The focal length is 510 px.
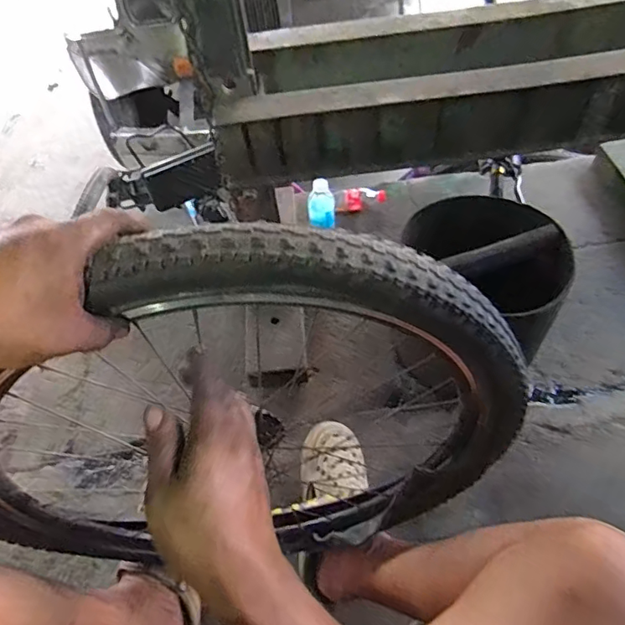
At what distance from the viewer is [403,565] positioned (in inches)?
26.08

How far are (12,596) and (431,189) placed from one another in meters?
1.231

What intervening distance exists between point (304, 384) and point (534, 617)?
0.677 m

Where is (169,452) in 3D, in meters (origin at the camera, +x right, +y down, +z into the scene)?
(-0.093, 0.092, 0.335)

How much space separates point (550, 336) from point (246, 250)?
96.9 centimetres

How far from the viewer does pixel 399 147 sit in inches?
33.90

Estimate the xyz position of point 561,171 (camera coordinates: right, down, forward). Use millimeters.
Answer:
(714, -404, 1468)

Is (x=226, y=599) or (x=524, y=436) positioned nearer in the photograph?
(x=226, y=599)

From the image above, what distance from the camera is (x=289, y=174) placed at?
84.9cm

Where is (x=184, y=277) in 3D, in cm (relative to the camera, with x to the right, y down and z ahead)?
(-9.0, -2.5, 36.1)

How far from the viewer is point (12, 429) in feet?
3.714

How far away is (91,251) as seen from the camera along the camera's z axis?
1.141ft

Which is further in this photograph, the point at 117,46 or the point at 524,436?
the point at 117,46

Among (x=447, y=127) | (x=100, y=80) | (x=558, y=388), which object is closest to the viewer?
(x=447, y=127)

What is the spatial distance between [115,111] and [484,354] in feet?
7.682

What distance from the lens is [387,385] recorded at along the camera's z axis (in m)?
1.087

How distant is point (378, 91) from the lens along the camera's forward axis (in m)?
0.770

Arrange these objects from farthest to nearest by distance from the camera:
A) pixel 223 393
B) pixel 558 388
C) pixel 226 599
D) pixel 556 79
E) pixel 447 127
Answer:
pixel 558 388
pixel 447 127
pixel 556 79
pixel 223 393
pixel 226 599

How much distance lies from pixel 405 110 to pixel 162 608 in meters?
0.856

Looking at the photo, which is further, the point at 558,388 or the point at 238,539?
the point at 558,388

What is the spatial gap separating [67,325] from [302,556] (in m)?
0.650

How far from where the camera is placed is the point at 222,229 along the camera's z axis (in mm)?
358

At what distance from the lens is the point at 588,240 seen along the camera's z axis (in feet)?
4.239
